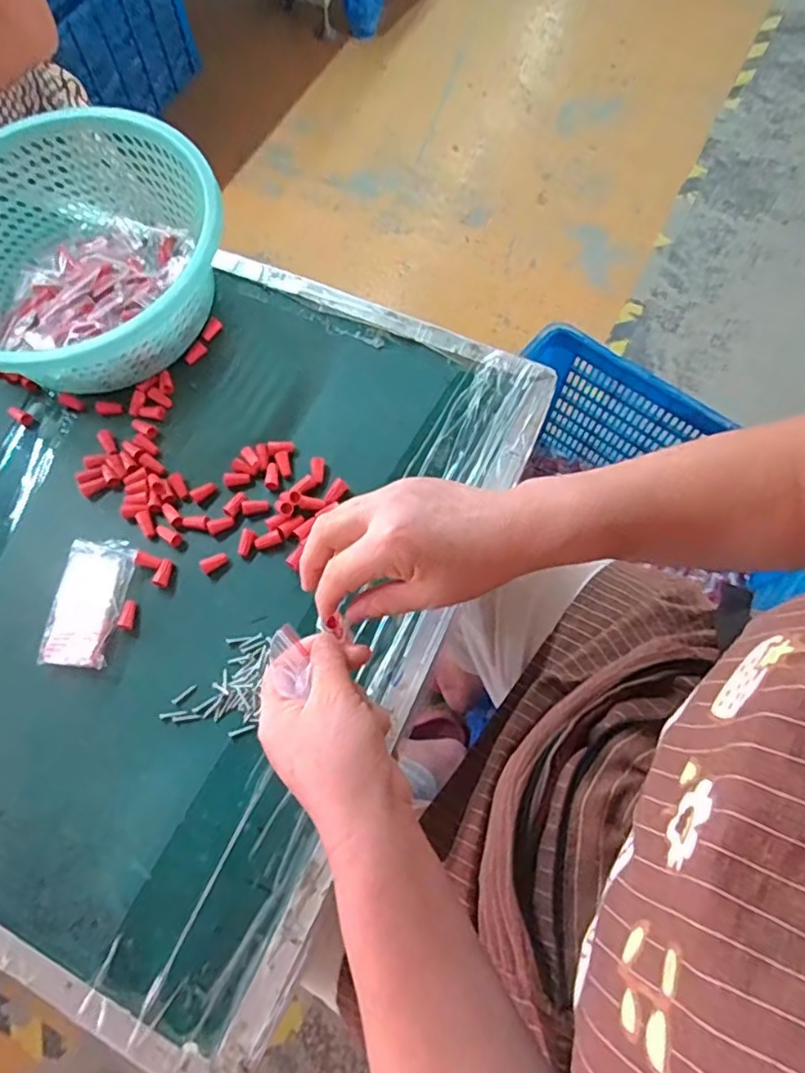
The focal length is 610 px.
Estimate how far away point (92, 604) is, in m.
0.489
